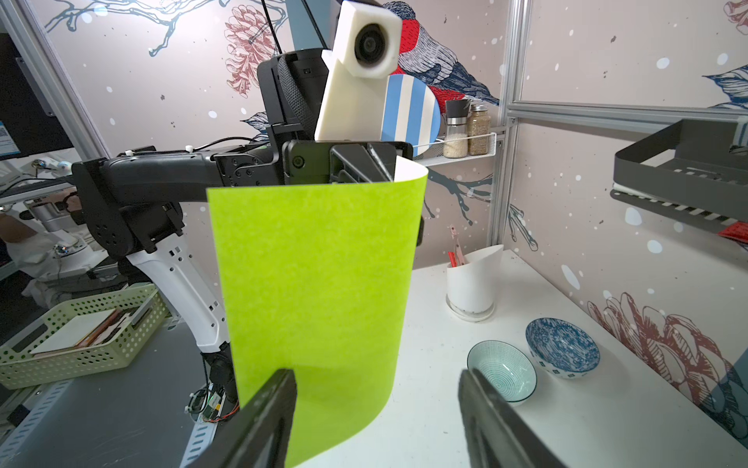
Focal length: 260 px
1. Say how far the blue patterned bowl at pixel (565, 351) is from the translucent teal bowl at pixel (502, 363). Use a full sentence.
distance from the blue patterned bowl at pixel (565, 351) to the translucent teal bowl at pixel (502, 363) is roughly 14.2 centimetres
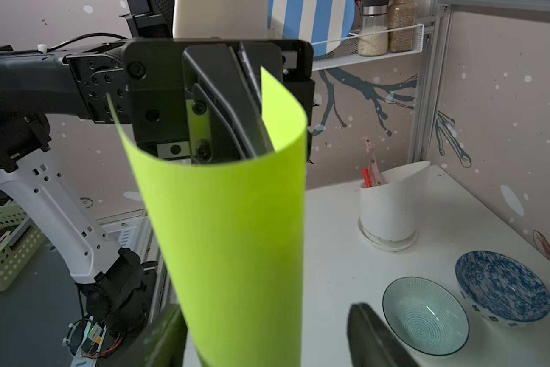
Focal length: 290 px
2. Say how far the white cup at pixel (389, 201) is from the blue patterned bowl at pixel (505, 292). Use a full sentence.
distance from the white cup at pixel (389, 201) to the blue patterned bowl at pixel (505, 292) is roughly 22.1 centimetres
